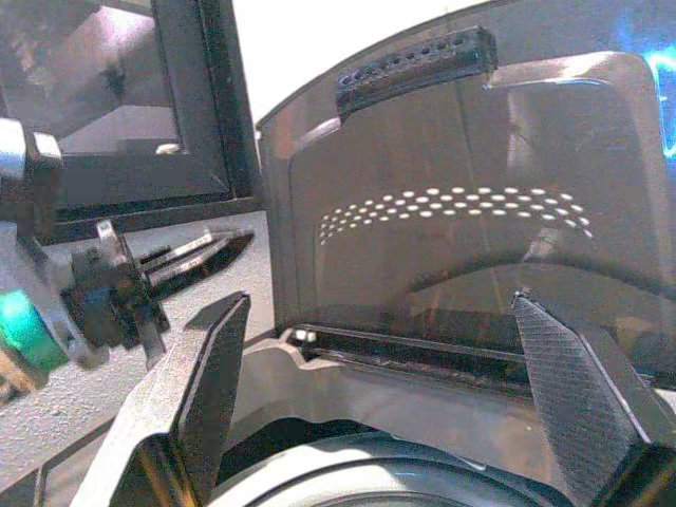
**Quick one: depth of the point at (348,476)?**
About 44.8 cm.

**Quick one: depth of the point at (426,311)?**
About 41.2 cm.

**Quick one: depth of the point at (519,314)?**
About 11.1 cm.

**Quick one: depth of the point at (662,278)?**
About 27.3 cm.

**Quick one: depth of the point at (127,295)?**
About 25.6 cm.

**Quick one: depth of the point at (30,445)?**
About 46.4 cm.

